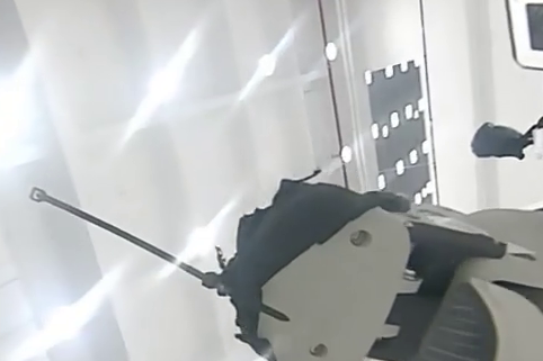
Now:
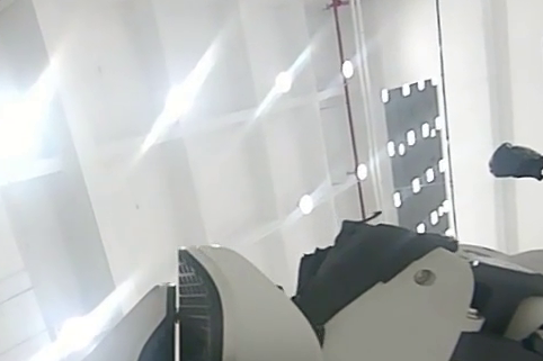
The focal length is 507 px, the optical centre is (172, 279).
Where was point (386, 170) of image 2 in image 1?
[370, 152]
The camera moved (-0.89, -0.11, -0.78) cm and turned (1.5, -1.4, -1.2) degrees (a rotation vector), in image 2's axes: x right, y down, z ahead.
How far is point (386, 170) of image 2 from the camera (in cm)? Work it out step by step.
Same point in image 1: (370, 152)
Lens distortion: small
Without the rotation = (370, 152) rotated by (-1.5, 1.4, 1.2) degrees = (386, 169)
Disparity in y = 169 - 170 = -1 px, too small to triangulate
Depth by eye ≈ 636.8 cm
